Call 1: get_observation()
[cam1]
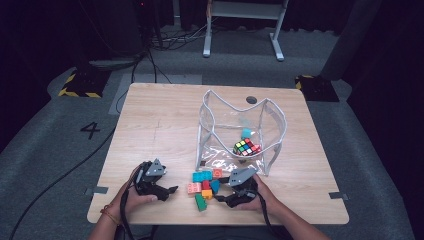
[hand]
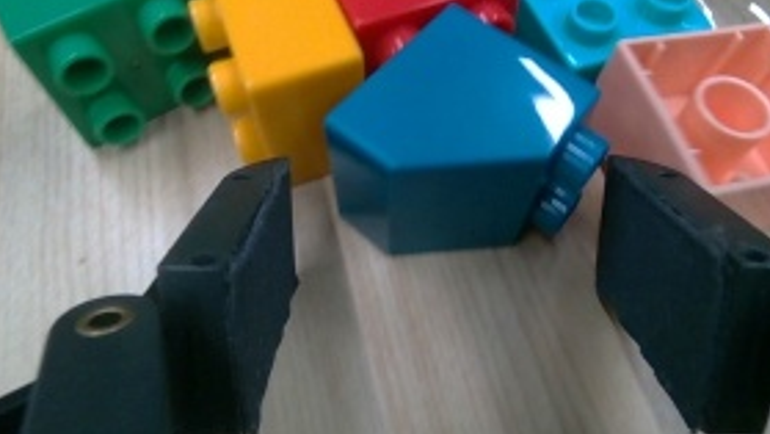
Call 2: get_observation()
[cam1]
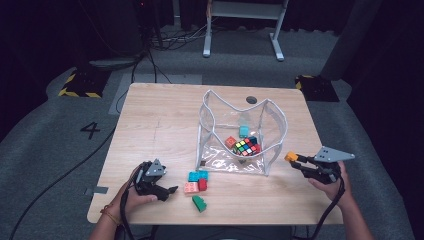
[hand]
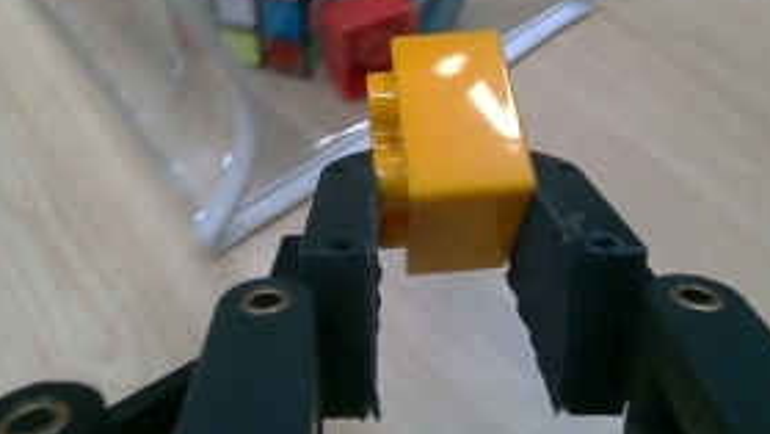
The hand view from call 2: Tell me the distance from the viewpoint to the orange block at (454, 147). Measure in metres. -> 0.094
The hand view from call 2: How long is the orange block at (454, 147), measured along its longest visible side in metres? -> 0.043
